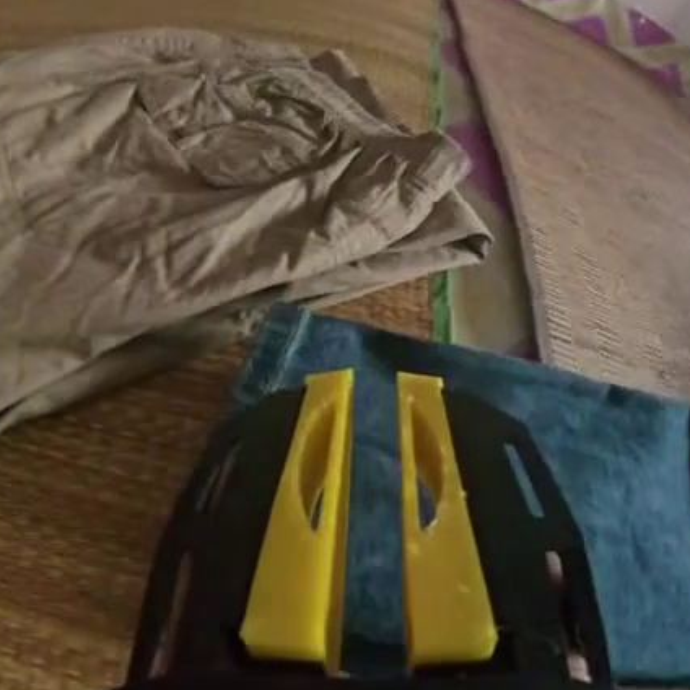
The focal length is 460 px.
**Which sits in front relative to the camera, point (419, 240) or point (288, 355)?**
point (288, 355)

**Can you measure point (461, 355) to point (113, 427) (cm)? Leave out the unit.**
24.8

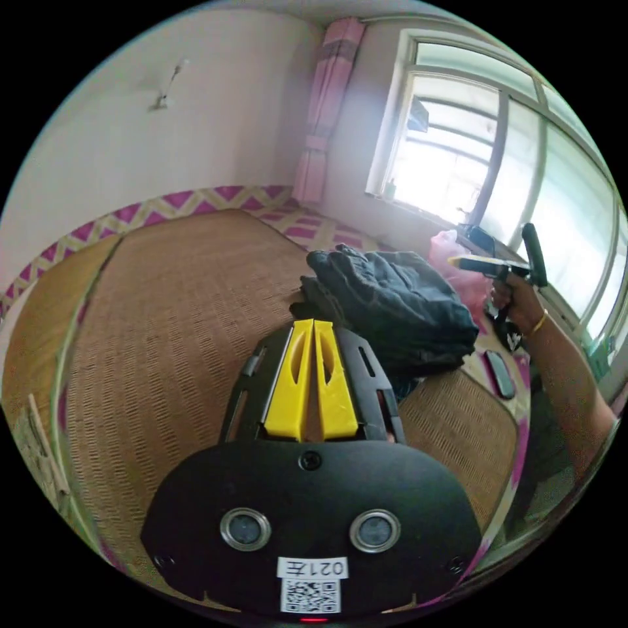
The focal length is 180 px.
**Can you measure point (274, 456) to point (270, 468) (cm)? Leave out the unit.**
0.4

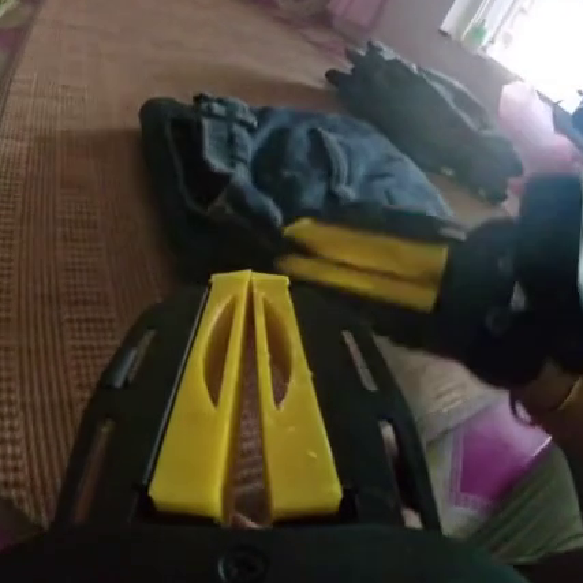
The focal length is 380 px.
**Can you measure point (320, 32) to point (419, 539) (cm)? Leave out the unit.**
214.6

